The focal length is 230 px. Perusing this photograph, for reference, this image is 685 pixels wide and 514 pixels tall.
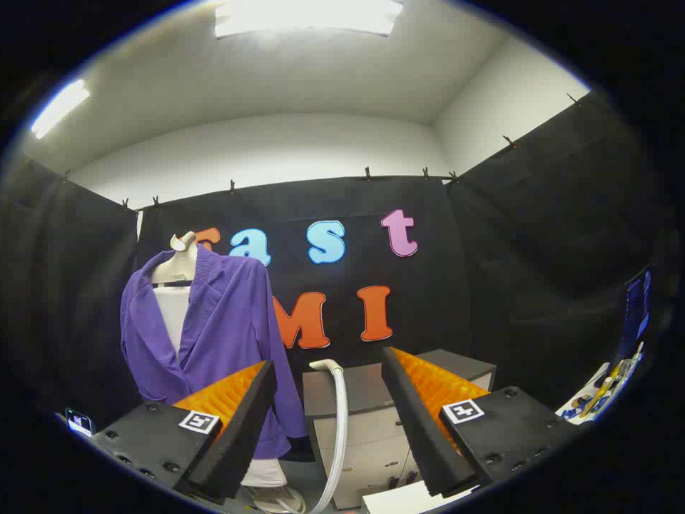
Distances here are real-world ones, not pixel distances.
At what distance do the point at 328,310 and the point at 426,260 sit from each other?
0.559m

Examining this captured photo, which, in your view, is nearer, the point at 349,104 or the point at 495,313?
the point at 495,313

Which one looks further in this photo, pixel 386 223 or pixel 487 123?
pixel 487 123

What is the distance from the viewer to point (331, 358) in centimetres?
99.9

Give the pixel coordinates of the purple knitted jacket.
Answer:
[222, 321]

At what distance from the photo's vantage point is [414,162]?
1814 mm

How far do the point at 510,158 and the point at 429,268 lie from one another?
0.830 metres

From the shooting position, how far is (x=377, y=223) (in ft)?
3.741

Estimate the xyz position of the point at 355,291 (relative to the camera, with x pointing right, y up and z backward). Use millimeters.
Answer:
(62, -182, -1060)

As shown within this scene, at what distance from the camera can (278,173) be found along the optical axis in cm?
158.5

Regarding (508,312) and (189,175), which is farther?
(189,175)

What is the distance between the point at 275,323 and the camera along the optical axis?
17.71 inches

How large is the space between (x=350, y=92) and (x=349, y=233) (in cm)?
167.2

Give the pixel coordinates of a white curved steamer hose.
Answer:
[340,427]

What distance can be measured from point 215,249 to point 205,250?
64.0 cm

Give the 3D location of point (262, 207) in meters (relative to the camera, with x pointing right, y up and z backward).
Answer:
(-0.397, 0.291, -1.109)

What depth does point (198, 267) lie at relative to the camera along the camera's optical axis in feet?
1.412

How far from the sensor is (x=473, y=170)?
1129 mm

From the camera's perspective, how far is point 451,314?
1.081 meters
